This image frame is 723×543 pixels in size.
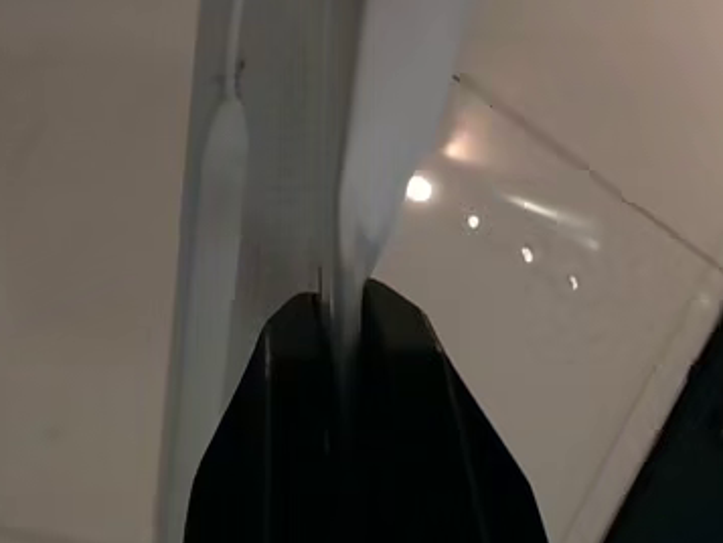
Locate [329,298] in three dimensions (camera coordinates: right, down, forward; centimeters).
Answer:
(-0.4, 0.3, 9.0)

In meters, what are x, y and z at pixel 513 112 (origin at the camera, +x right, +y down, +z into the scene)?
(0.150, -0.160, 0.826)

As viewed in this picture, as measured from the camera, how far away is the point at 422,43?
91 millimetres

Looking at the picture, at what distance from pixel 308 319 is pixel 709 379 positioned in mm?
1047

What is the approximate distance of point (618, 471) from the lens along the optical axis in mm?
1034

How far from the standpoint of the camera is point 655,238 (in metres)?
0.967

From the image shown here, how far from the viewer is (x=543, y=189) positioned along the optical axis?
0.868m

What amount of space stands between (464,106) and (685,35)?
0.288 metres

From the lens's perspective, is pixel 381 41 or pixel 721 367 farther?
pixel 721 367

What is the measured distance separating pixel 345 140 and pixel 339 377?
2.5 cm

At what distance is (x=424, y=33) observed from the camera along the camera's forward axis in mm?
91

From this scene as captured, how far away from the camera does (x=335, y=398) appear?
8.5cm

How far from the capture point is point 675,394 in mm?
1038

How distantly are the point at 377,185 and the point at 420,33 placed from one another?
0.018 meters

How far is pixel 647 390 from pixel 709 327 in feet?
0.349

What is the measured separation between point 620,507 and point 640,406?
0.125 metres

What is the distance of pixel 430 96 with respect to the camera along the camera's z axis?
3.61 inches

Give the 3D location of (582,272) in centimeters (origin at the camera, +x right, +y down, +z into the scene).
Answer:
(23.9, -0.1, 93.2)

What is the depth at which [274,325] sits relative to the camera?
0.289ft
